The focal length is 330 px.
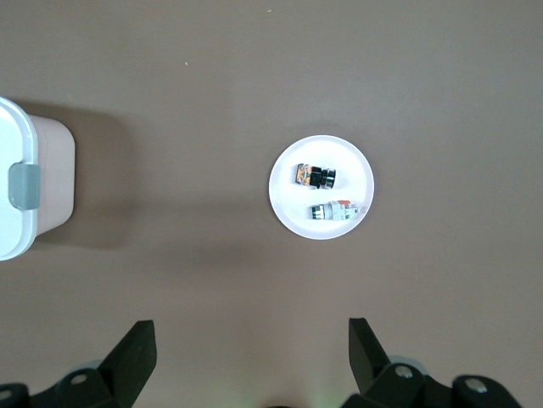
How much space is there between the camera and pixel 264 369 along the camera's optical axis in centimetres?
66.2

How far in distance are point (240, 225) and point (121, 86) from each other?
32.6 cm

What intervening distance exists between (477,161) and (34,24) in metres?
0.812

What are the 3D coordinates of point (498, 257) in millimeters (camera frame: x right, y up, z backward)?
(419, -96, -606)

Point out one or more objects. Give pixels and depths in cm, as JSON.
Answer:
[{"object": "orange switch", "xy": [315, 177], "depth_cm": 56.5}, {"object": "white-and-green switch", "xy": [337, 211], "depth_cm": 56.6}, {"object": "white lidded box", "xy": [17, 192], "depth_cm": 44.9}, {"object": "pale pink plate", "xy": [288, 204], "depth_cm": 60.1}]

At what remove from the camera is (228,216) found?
2.006 ft

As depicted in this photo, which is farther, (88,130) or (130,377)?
(88,130)

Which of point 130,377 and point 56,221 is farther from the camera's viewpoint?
point 56,221

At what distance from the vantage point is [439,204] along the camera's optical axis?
23.38 inches

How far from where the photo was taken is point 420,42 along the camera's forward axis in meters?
0.549

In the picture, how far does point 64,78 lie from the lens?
0.579 meters

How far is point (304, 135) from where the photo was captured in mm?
583

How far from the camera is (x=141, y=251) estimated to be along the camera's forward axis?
0.628 meters

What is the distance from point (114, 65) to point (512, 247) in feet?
2.593

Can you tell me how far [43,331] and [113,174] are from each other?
1.196ft

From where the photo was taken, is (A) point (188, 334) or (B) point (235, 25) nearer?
(B) point (235, 25)

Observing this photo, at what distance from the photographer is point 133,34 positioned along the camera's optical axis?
563 millimetres

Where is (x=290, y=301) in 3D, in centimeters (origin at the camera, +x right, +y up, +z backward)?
(3.3, -18.5, -63.5)
